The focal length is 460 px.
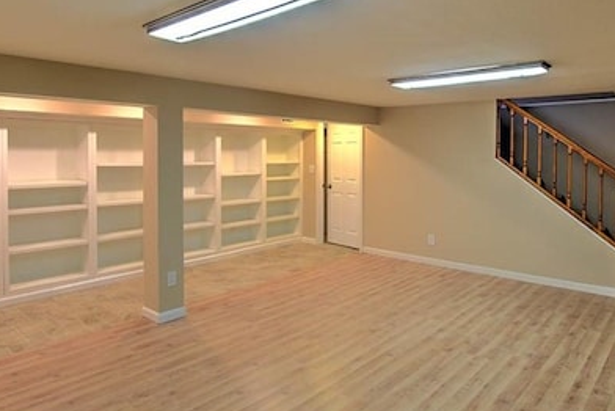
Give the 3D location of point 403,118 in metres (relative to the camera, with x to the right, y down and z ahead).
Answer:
(1.35, -1.26, 6.65)

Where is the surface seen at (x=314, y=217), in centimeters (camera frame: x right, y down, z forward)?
(9, 18, 793)

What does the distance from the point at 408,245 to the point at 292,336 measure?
10.7 feet

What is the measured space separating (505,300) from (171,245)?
350 cm

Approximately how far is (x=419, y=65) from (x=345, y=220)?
4277 mm

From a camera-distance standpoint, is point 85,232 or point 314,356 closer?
point 314,356

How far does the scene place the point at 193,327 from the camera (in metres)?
4.12

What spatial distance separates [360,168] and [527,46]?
14.2ft

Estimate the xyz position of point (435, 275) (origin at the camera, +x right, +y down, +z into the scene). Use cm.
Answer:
(158, 85, 607)

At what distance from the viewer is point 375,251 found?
23.4 feet

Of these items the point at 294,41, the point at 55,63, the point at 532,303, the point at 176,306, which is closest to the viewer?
the point at 294,41

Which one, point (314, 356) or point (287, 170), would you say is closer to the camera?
point (314, 356)

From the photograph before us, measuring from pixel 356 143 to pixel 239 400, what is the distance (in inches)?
197

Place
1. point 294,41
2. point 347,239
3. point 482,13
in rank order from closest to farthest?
point 482,13
point 294,41
point 347,239

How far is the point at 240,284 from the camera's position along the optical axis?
5440 millimetres

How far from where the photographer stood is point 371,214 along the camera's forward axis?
7.17m

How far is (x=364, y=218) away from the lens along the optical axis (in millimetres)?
7233

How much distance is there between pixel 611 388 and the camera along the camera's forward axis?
334 cm

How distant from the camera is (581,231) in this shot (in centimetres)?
550

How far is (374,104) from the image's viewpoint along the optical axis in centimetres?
633

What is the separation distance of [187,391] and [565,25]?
10.1 ft

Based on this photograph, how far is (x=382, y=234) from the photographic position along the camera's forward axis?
7073mm

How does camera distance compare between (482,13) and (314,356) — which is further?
(314,356)
